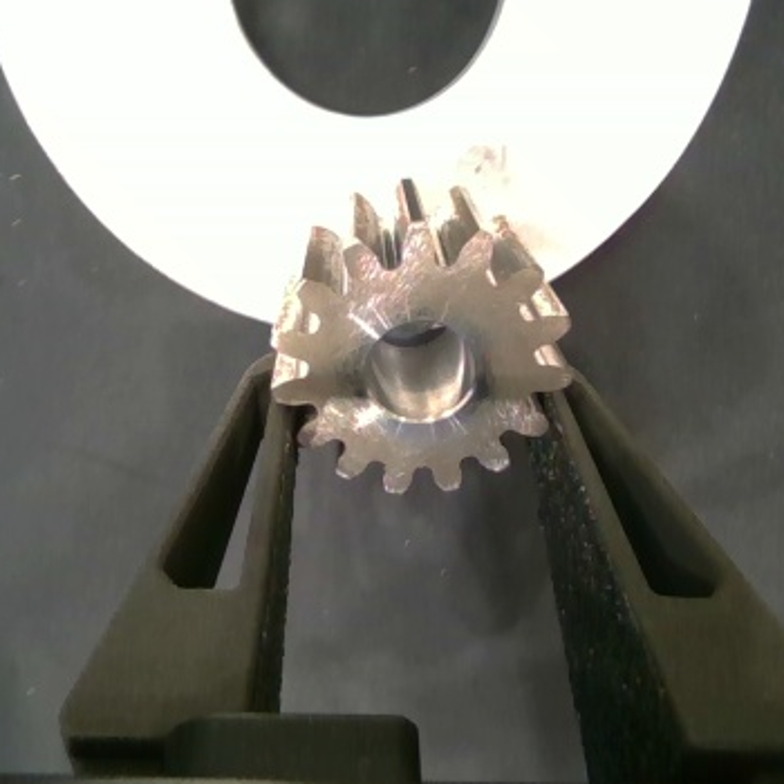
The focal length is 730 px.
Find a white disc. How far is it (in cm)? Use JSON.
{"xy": [202, 160], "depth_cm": 14.2}
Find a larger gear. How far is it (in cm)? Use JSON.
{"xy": [422, 325], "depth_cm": 10.4}
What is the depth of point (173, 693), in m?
0.07
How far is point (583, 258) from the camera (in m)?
0.16
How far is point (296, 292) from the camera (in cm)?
9.8
